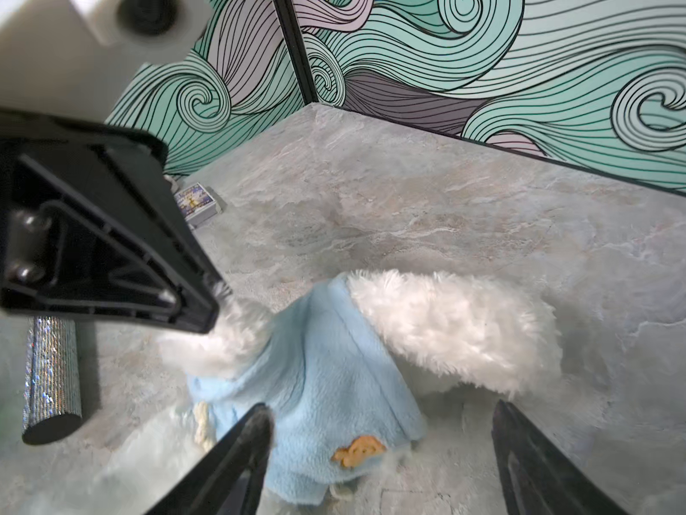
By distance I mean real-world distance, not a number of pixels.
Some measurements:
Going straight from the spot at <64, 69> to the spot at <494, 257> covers 36.6cm.
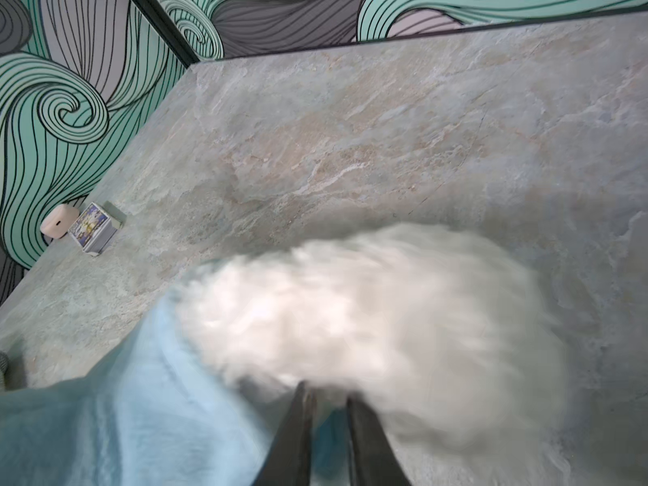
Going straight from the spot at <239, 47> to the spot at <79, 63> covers 29.8cm.
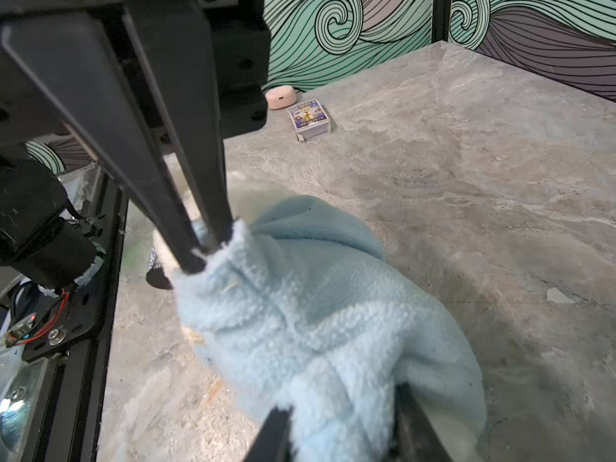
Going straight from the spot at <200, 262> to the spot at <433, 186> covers 33.7cm.
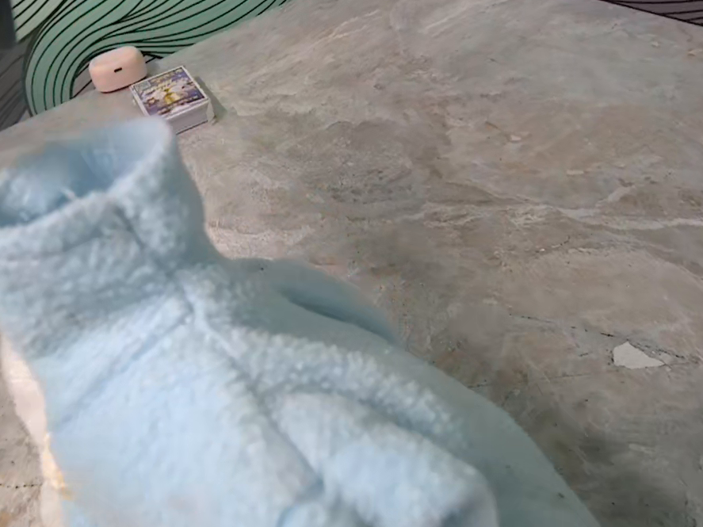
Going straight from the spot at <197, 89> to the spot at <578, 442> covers 42.1cm.
